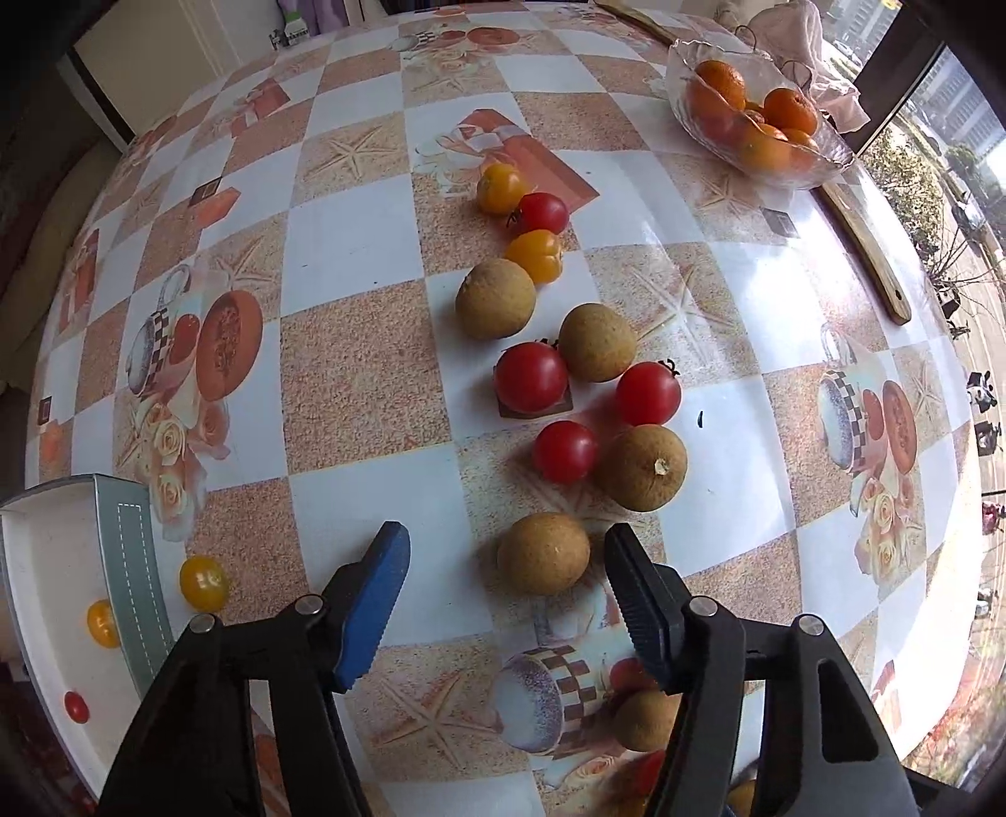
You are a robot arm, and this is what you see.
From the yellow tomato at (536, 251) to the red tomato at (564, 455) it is 3 in.
